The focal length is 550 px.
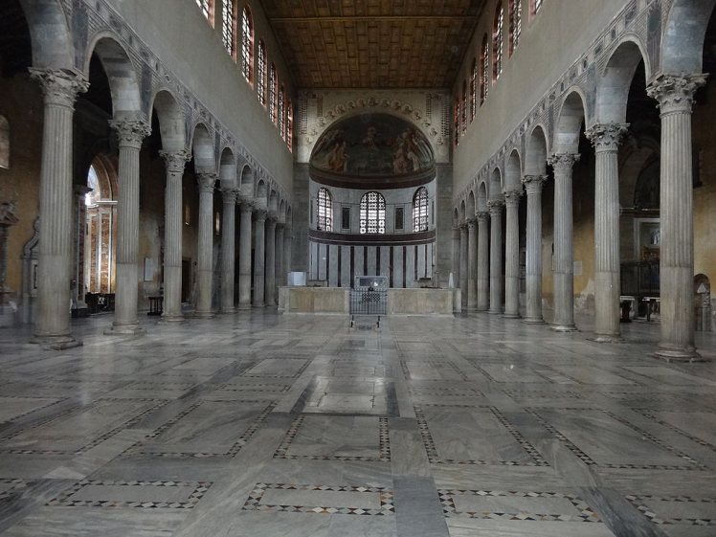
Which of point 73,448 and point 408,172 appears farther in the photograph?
point 408,172

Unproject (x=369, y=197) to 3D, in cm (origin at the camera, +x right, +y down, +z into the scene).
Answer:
(106, -629, 4922)

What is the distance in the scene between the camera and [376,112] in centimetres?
3922

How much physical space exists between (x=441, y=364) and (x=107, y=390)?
5.34 meters

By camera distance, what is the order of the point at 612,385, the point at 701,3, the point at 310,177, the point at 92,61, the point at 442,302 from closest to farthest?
the point at 612,385 → the point at 701,3 → the point at 92,61 → the point at 442,302 → the point at 310,177

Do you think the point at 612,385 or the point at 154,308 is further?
the point at 154,308

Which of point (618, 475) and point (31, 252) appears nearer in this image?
point (618, 475)

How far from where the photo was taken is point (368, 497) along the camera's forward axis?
3658mm

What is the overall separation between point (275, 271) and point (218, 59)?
15.8m

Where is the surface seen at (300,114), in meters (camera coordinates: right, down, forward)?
(-4.12, -10.97, 39.44)

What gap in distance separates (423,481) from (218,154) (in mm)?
19782

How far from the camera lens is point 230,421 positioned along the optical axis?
5.53 m

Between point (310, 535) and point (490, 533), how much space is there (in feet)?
3.35

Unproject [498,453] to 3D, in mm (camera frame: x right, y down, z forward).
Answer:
(1161, 1530, 4586)

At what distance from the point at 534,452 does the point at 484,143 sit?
81.7ft

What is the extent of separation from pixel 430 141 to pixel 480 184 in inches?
462

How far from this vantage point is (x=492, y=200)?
26.0 m

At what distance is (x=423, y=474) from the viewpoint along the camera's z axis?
4.07m

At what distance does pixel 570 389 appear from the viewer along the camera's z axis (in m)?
7.45

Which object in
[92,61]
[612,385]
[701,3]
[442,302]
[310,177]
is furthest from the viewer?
[310,177]

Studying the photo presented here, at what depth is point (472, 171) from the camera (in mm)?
30969

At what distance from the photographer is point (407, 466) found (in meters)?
4.23

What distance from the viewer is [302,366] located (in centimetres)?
923
